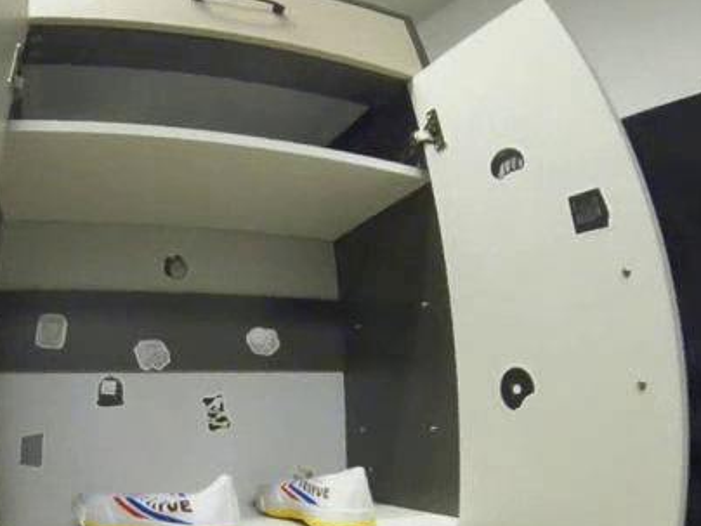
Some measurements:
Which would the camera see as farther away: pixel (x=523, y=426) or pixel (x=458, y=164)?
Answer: Pixel (x=458, y=164)
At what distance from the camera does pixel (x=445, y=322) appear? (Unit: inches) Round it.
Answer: 24 inches
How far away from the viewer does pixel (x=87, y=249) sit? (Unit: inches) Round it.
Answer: 27 inches
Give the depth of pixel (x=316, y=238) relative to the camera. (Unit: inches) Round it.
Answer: 34 inches
